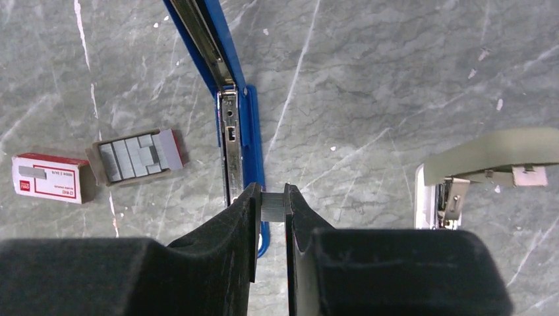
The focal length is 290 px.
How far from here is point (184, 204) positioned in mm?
264

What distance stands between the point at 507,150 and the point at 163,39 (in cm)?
24.9

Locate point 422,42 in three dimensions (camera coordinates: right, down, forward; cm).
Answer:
(10.5, -8.7, 21.5)

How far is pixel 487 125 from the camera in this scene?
22.0 cm

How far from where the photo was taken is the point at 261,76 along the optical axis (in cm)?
23.5

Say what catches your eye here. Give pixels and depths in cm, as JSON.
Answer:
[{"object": "staple strip", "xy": [272, 205], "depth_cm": 15.5}, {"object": "blue stapler", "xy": [231, 112], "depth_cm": 21.6}]

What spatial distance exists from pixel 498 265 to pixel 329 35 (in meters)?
0.24

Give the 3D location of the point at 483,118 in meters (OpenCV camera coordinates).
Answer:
(0.154, -0.030, 0.219)

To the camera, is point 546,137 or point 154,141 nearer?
point 546,137

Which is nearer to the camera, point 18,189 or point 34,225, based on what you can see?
point 18,189

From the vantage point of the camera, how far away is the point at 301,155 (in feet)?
0.79

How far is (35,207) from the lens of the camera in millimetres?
286

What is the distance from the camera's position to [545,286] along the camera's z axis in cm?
23.6

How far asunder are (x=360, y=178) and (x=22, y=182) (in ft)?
1.01

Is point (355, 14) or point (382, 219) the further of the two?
point (382, 219)

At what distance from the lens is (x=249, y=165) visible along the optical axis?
23.4cm

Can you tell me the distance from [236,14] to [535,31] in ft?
0.73

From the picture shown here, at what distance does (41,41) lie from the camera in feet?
0.83
